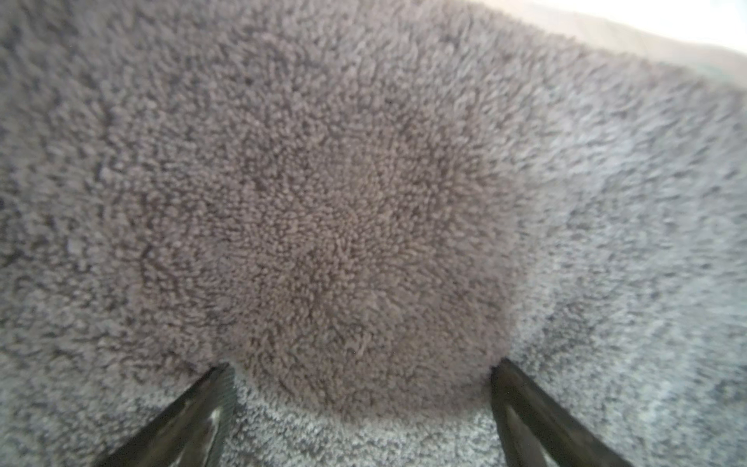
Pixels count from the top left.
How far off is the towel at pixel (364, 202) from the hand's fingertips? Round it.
Around 2 inches.
